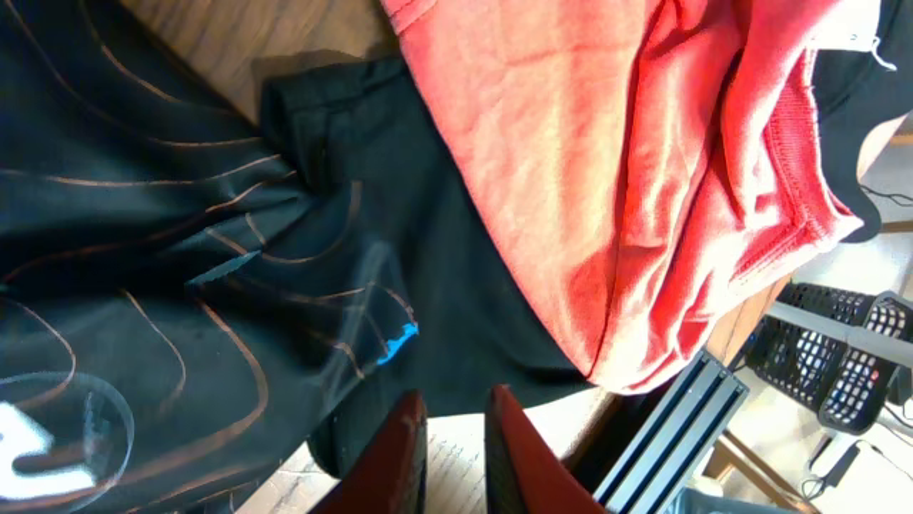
Q1. In the picture, is the coral-red garment near x=622, y=109 further left or further right than the black fabric near x=863, y=93?
A1. Left

Q2. Does a forward translation of 20 cm leave the gripper's fingertips short of the point level with the coral-red garment near x=622, y=109? (yes/no)
A2. No

